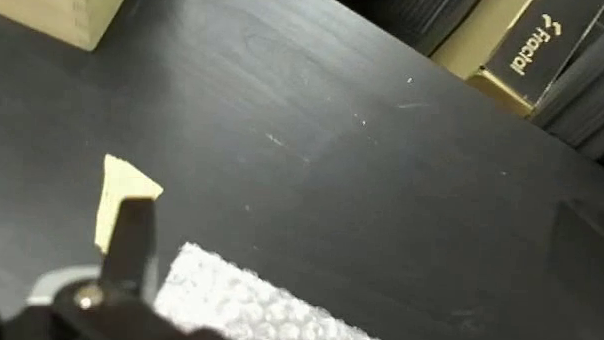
How far is pixel (243, 276) from me, looking through this camera in cm? A rough figure will do.
39

Quick one: depth of pixel (91, 150) in cm? A rough figure will do.
41

Would you say pixel (308, 192) sits under 20 centimeters away from the camera?
Nope.

What's the z-distance of pixel (281, 240) from the camera in cm? A rough figure will do.
41

Camera-to-pixel (314, 23) range in cm? A rough figure will do.
47

